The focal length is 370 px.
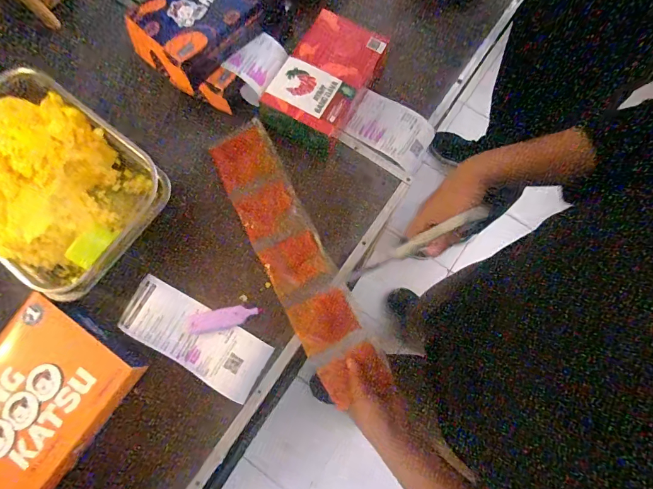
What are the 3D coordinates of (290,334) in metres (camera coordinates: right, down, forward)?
(-0.048, 0.119, 0.482)

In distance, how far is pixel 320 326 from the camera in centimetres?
48.3

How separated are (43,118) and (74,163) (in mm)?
69

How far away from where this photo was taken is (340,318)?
485 mm

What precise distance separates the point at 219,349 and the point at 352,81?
0.399m

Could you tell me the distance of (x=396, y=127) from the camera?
532 millimetres

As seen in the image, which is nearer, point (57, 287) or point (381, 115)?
point (57, 287)

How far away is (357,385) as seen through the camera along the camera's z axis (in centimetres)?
45.3

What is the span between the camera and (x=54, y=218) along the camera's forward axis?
471 mm

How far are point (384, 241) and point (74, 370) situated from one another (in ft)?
1.370

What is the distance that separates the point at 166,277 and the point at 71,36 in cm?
42.1

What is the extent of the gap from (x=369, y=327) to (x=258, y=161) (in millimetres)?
274

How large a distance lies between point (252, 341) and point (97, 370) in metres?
0.184

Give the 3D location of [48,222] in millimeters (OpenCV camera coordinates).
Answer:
(-354, -28, 468)

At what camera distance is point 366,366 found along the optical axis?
46.3 cm

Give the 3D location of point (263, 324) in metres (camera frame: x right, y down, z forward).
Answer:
(-0.082, 0.105, 0.483)

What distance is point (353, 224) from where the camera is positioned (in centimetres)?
51.7

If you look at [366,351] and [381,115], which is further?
[381,115]

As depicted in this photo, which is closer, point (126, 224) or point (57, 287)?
point (57, 287)

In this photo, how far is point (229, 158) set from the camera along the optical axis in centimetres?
51.5

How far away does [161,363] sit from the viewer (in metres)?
0.475
